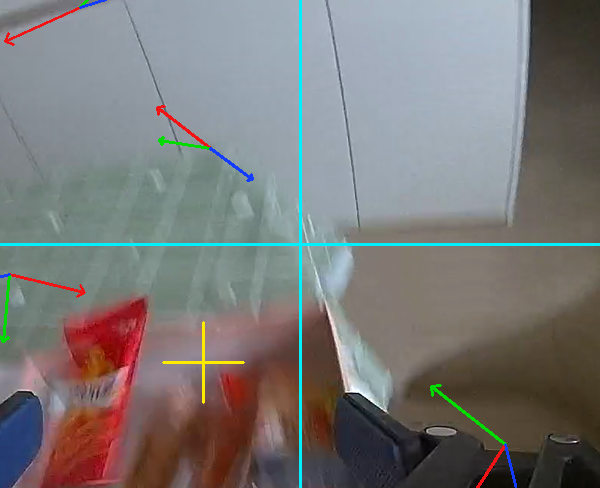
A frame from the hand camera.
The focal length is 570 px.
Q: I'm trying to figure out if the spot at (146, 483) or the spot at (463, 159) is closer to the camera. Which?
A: spot at (146, 483)
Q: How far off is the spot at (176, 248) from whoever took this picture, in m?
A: 0.48
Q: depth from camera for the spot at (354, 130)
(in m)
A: 1.34
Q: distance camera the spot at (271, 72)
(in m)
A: 1.23
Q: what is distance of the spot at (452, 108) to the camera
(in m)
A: 1.28
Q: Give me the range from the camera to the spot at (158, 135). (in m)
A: 1.36
